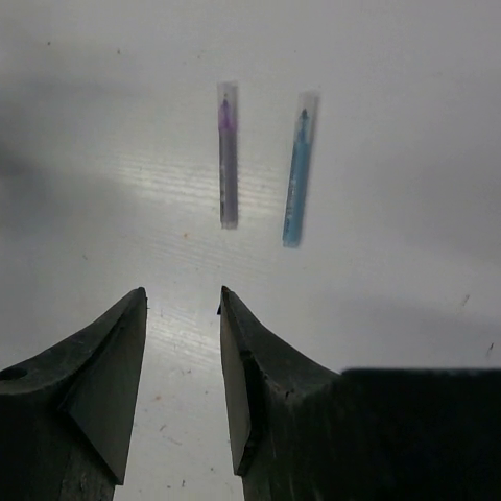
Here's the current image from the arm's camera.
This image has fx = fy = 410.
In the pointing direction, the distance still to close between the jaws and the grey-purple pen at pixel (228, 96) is twenty-three centimetres.
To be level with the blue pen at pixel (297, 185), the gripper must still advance sixteen centimetres.
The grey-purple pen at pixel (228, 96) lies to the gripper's right.
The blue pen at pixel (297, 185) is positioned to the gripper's right.
